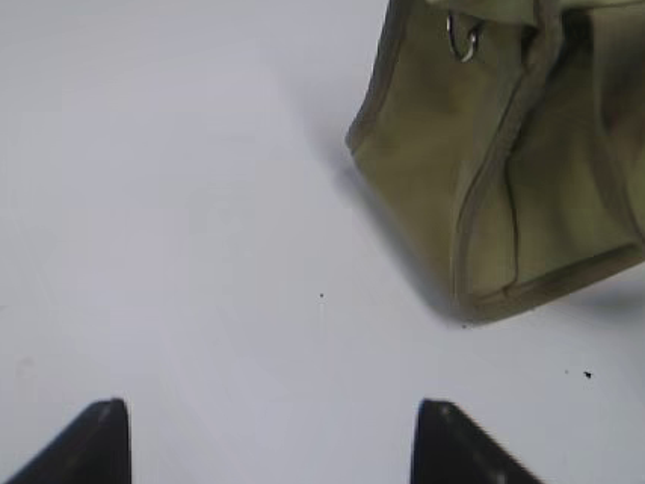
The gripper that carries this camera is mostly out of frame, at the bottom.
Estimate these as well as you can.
To center the bag seen at (543,133) on the gripper's axis, what sideways and vertical motion is required? I need it in cm. No need to be exact. Write numbers in words.
Answer: Thirteen centimetres right, one centimetre up.
How much distance separates the camera from the bag seen at (543,133)? I need it in cm. No need to be exact. Write numbers in words.
Answer: Thirty-four centimetres.
